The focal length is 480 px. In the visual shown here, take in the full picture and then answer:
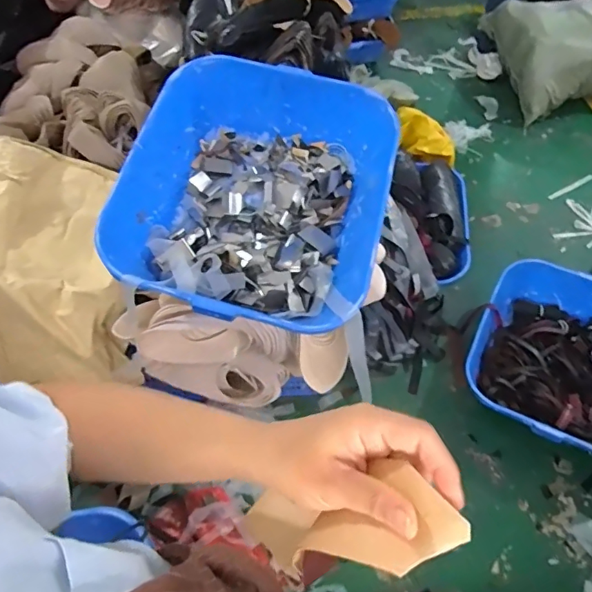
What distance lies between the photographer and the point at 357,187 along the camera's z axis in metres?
1.053

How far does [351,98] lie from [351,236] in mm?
294

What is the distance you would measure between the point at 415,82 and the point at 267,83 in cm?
161.3

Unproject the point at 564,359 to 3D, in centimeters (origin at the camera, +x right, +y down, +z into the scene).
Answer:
(79.2, 18.9, 141.7)

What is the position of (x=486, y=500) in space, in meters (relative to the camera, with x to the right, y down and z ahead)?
(0.530, 0.570, 1.337)

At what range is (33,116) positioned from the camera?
1307 mm

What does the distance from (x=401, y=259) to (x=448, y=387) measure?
43.3cm

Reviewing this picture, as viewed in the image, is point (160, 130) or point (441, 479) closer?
point (441, 479)

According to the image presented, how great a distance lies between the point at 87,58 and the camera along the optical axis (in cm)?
142.9

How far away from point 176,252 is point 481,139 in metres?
1.700

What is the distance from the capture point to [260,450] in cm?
30.1

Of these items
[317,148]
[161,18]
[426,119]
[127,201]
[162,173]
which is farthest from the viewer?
[426,119]

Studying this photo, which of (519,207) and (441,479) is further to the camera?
(519,207)

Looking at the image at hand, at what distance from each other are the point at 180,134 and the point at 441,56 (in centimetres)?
196.3

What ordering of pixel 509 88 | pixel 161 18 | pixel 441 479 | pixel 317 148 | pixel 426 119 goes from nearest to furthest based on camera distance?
pixel 441 479
pixel 317 148
pixel 161 18
pixel 426 119
pixel 509 88

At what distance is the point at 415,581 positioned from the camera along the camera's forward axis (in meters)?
1.217

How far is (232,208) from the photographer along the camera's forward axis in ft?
3.371

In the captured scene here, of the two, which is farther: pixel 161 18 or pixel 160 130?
pixel 161 18

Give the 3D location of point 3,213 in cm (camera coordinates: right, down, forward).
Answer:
(-61.8, -17.4, 101.2)

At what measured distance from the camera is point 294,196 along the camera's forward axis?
1.074 metres

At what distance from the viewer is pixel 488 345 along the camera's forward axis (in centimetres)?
147.3

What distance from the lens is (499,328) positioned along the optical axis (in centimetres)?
153.9

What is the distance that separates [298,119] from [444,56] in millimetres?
1780
